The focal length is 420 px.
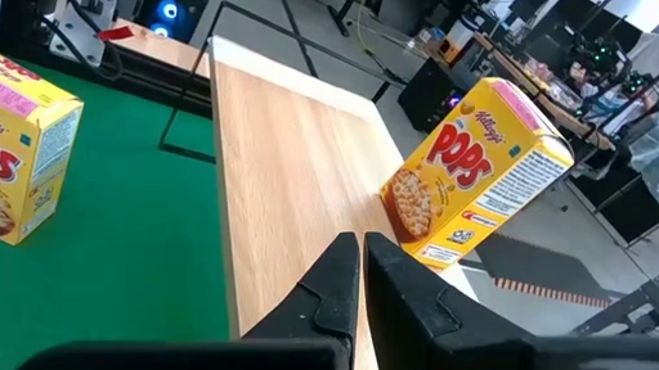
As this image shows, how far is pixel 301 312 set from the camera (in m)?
0.065

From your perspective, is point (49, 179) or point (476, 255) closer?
point (49, 179)

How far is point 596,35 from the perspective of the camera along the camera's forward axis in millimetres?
3425

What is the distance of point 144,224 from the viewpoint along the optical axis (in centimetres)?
38.0

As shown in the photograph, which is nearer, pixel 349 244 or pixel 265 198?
pixel 349 244

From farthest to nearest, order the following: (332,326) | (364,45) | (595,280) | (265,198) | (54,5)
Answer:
1. (364,45)
2. (595,280)
3. (54,5)
4. (265,198)
5. (332,326)

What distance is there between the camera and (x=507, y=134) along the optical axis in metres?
0.259

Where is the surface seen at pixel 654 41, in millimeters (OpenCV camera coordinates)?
(2692, -1188, 3424)

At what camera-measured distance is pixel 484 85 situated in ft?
0.934

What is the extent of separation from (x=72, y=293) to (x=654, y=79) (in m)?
4.240

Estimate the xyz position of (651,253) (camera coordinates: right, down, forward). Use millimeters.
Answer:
(3144, 672, 4044)

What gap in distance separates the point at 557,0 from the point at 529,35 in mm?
423

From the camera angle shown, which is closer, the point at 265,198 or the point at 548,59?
the point at 265,198

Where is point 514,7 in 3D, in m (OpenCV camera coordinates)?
(1.636, -1.579, 3.676)

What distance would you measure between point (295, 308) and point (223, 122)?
252 millimetres

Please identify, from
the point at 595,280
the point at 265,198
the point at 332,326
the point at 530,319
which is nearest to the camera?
the point at 332,326

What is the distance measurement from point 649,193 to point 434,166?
4501mm

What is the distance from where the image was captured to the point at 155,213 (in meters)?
0.395

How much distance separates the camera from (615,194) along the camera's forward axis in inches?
154.45

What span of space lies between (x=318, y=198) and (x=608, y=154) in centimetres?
373.9

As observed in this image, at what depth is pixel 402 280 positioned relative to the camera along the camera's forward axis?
0.077m

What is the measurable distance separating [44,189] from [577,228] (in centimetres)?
435.1

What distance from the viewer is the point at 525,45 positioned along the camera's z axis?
342.1 cm
